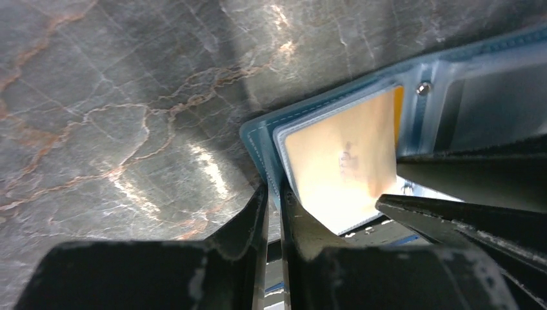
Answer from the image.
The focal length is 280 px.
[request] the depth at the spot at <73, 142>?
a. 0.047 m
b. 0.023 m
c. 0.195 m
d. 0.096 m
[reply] d
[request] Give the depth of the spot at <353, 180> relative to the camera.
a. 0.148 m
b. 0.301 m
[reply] a
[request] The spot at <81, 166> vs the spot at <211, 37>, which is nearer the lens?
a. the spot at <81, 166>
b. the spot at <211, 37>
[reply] b
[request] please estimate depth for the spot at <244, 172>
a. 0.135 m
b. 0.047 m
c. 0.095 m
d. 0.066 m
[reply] a
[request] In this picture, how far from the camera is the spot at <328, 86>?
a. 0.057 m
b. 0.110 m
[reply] b
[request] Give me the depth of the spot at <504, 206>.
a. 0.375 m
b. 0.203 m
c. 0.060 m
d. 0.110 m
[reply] d
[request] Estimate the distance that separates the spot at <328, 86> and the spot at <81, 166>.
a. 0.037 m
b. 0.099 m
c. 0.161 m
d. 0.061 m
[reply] b
